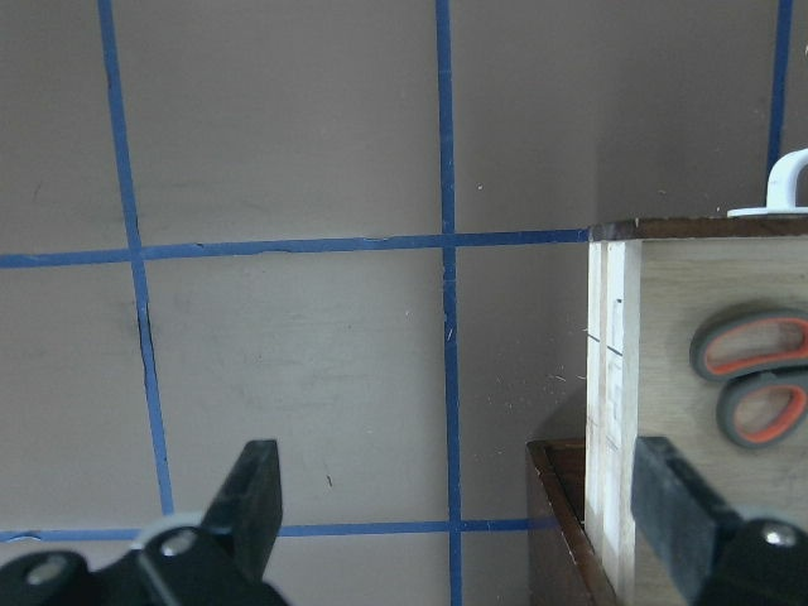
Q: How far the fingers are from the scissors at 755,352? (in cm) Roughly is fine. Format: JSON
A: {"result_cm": 25}
